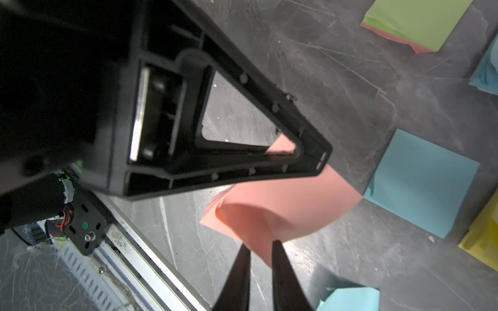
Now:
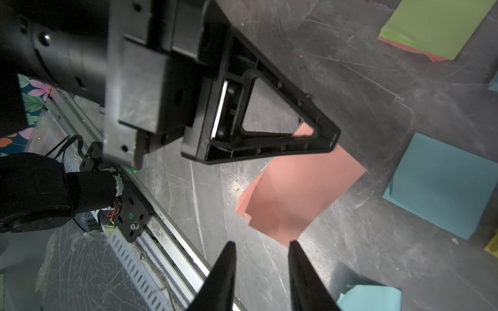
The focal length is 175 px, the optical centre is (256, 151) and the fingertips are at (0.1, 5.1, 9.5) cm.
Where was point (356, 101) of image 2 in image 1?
[337, 94]
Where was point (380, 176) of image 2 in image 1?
[361, 174]
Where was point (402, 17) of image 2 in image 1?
[387, 3]
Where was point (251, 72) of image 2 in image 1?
[193, 55]
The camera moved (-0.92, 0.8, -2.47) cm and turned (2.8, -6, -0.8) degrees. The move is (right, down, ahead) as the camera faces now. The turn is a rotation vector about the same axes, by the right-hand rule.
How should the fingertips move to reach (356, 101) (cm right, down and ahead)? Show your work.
Match in image 1: (337, 94)
Lens distortion: small
Corrected for the turn = (337, 94) rotated by (-2.8, 6, 0.8) degrees = (360, 102)
Disparity in x = 360 − 356 = 4 px, too small to triangulate
Depth ≈ 21.1 cm
Right of the camera ≈ 12.0 cm
Down from the camera ≈ -5.6 cm
Offset = (right, down, depth) − fingertips = (12.0, -5.6, 21.1) − (0.1, 5.1, 9.5) = (11.9, -10.7, 11.6) cm
Between the fingers? no
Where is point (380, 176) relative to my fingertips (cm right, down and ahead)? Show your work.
Match in image 1: (361, 174)
Lens distortion: small
Corrected for the turn = (361, 174) rotated by (-2.8, 6, 0.8) degrees = (388, 187)
Disparity in y = 187 − 176 = 11 px
Pixels from centre = 187 − 151 = 36 px
Depth = (focal length × move down − pixels from centre × move ahead) ÷ disparity = (175 × 0.8 − 36 × (-2.47)) ÷ 11 = (140 − (-88.92)) ÷ 11 = 228.92 ÷ 11 = 20.8 cm
Right of the camera ≈ 14.6 cm
Down from the camera ≈ 2.7 cm
Offset = (right, down, depth) − fingertips = (14.6, 2.7, 20.8) − (0.1, 5.1, 9.5) = (14.5, -2.4, 11.3) cm
Between the fingers? no
